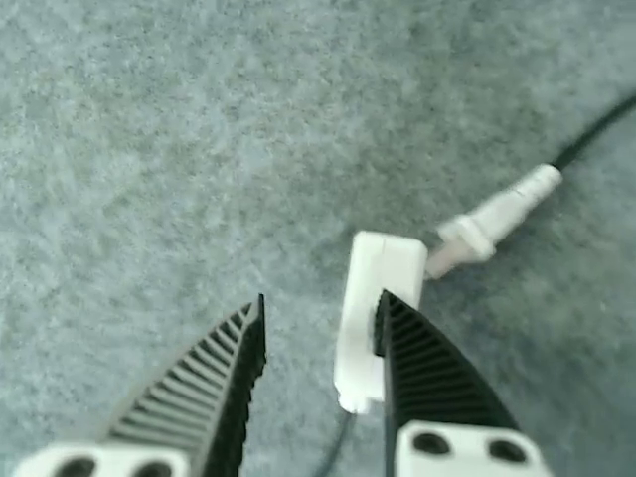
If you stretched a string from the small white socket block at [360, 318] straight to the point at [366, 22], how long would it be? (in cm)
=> 10.2 cm
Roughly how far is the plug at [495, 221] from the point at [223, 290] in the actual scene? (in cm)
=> 9.5 cm
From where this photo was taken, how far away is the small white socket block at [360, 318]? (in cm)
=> 13.2 cm
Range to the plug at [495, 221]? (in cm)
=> 13.5 cm
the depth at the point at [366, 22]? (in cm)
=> 15.7 cm
